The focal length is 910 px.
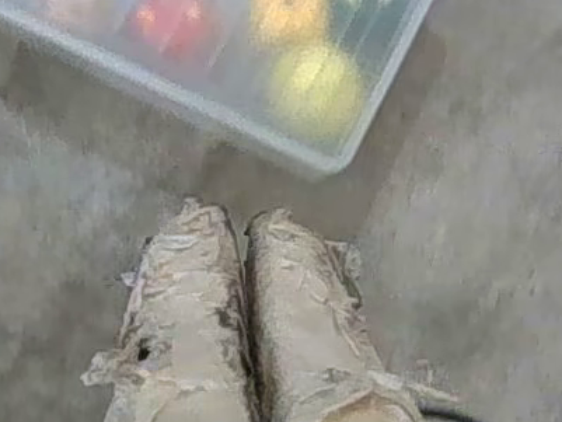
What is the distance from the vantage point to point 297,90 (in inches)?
23.16

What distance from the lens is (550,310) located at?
62.2 cm

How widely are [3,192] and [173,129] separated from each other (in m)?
0.126

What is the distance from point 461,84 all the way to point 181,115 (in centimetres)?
19.7

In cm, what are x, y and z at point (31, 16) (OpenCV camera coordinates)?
(-16.0, -12.3, 56.8)

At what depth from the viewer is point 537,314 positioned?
2.038ft

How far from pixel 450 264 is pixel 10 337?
301 mm

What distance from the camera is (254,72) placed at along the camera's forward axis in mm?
594

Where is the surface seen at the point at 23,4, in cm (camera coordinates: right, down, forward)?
(-16.7, -13.1, 57.4)

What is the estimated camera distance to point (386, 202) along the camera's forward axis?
0.631 metres

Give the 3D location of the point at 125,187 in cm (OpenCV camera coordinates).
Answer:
(-11.0, -1.6, 62.1)

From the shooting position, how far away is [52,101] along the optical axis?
0.631 meters

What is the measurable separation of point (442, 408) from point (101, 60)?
1.029ft

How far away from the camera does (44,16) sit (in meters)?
0.577

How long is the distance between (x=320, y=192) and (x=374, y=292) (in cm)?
7.7

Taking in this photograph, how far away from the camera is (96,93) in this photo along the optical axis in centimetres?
63.5

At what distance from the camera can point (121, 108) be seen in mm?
634
